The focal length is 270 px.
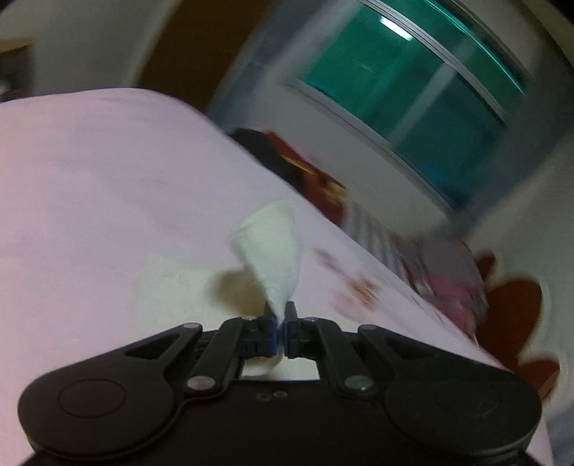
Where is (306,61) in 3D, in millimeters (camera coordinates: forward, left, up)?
(1467, -167, 1204)

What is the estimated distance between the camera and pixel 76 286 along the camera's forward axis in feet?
0.48

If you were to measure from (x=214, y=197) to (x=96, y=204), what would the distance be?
0.493ft

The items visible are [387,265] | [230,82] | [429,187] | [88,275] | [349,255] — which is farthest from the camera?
[429,187]

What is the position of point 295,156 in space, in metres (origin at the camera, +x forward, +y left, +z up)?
(1.337, -0.069, 0.452)

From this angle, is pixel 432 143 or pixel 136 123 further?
pixel 432 143

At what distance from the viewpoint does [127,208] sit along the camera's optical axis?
0.23 meters

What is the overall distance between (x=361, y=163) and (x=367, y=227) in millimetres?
461

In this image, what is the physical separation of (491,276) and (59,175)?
2.11m

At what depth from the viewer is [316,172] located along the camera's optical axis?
1.34 meters

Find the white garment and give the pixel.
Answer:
(273,251)

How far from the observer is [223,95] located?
150.1cm

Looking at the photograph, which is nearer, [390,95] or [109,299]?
[109,299]

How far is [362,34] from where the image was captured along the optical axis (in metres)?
1.32

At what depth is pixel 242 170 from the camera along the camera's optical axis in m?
0.42

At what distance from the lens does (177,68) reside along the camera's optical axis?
1569 millimetres

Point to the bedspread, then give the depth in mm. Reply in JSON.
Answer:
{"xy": [90, 179], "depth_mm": 214}

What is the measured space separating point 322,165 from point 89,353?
176.8cm

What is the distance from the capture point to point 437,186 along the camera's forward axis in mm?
1680
